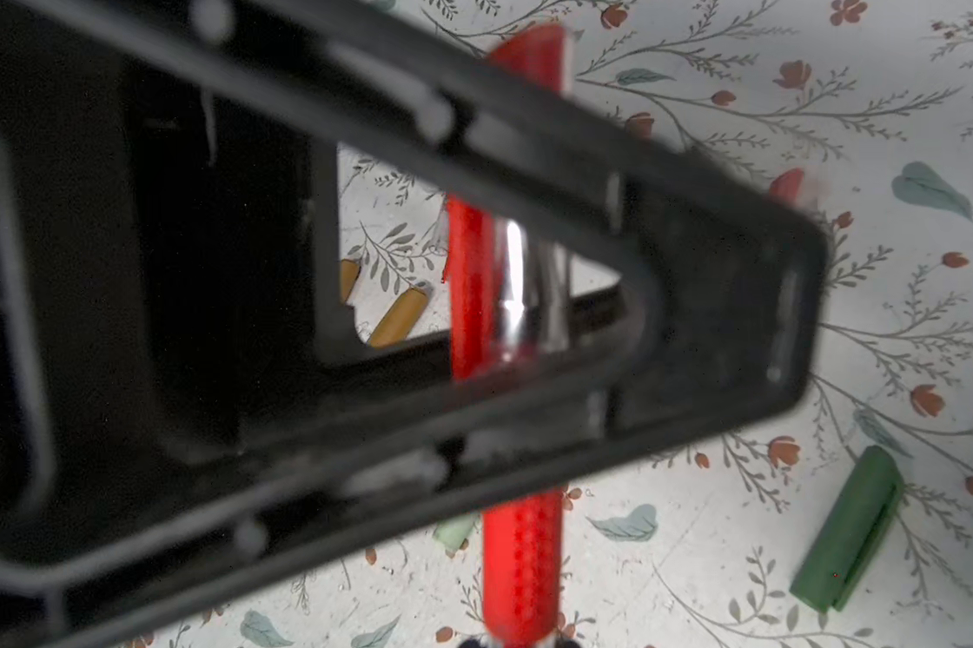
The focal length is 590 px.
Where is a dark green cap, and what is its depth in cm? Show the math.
Pixel: (846, 528)
Endpoints: (812, 608), (892, 457)
Span in the image = √((892 − 812)² + (608 − 457)²) = 171 px
Physical span ≈ 5.7 cm
Depth = focal length × physical span ÷ span in the image = 590 × 5.7 ÷ 171 = 19.7 cm
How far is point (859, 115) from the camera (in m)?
0.261
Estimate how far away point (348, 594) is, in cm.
26.7
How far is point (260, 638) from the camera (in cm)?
27.5
